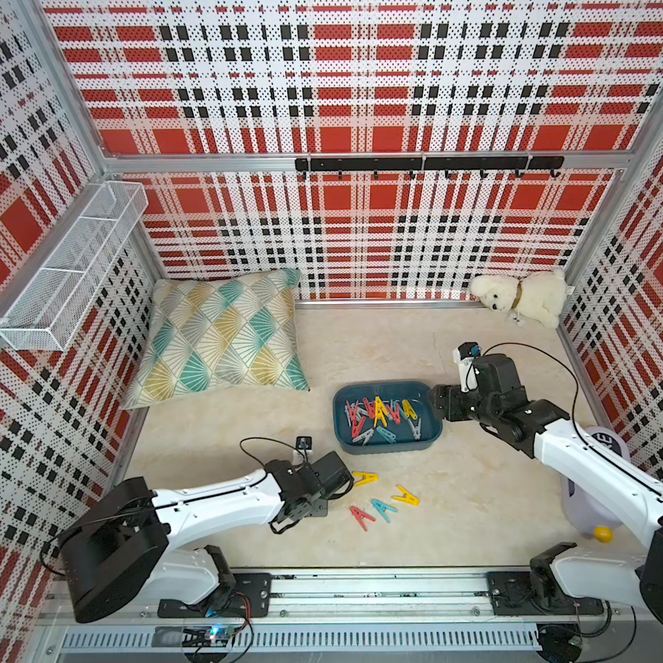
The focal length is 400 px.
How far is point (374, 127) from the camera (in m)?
0.876
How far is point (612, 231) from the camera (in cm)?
102.7
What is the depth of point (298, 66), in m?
0.785
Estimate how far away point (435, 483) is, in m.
0.894
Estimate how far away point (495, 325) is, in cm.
119.4
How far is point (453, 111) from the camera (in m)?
0.854
